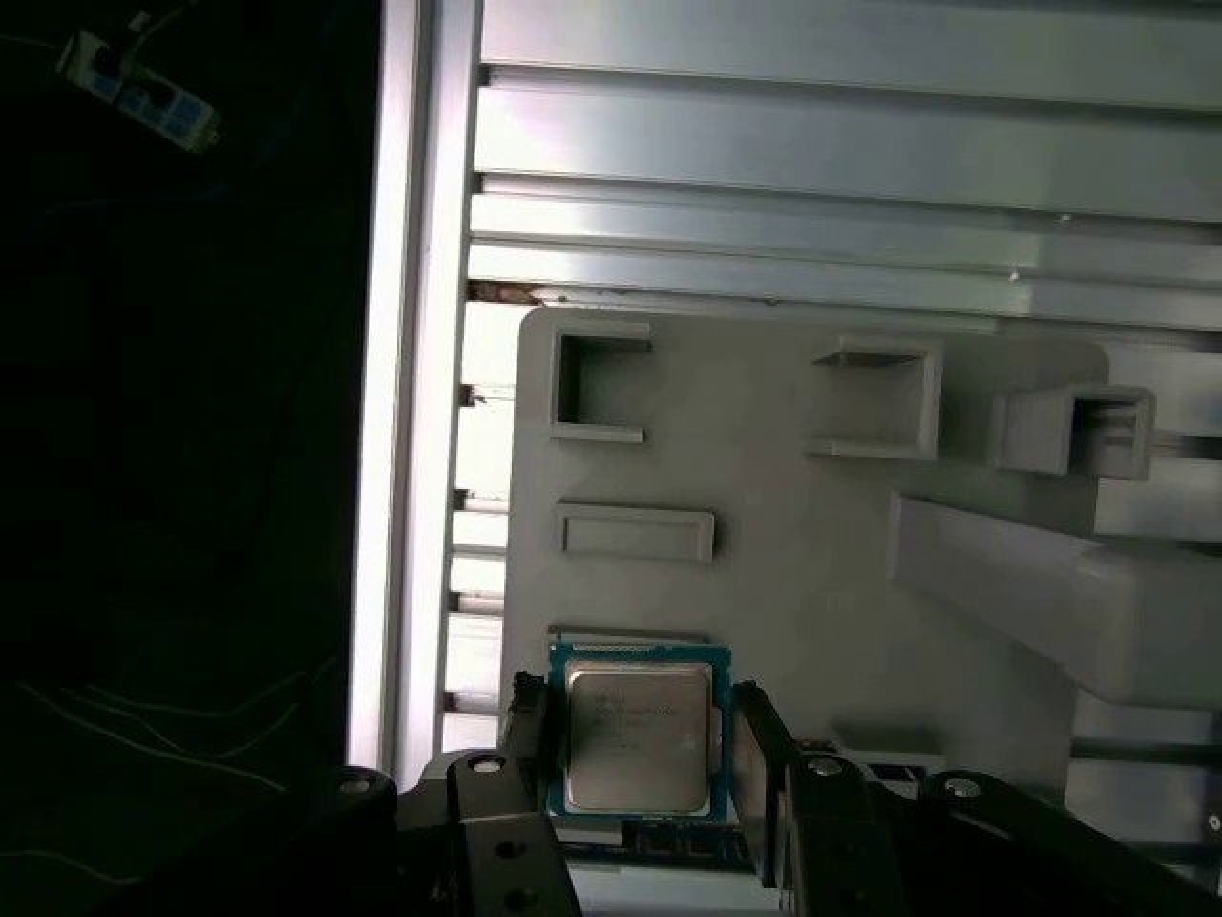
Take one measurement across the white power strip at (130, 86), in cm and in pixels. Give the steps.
Real size ≈ 24.7 cm
Edges: (67, 48), (217, 139)
Size in pixels = √((217 - 67)² + (139 - 48)²) = 175 px
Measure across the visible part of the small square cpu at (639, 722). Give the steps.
Real size ≈ 3.5 cm
Edges: (638, 816), (640, 646)
Size in pixels = √((640 - 638)² + (816 - 646)²) = 170 px
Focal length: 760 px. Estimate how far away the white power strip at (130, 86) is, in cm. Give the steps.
Depth = focal length · real size / size in pixels = 760 · 24.7 / 175 = 107.3 cm
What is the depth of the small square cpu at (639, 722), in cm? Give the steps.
Depth = focal length · real size / size in pixels = 760 · 3.5 / 170 = 15.6 cm
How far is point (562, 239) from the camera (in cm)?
28.5
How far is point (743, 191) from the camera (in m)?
0.282
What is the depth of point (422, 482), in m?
0.292
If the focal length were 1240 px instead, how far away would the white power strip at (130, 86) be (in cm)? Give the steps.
Depth = focal length · real size / size in pixels = 1240 · 24.7 / 175 = 175.0 cm
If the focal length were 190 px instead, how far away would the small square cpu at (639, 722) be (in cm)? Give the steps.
Depth = focal length · real size / size in pixels = 190 · 3.5 / 170 = 3.9 cm
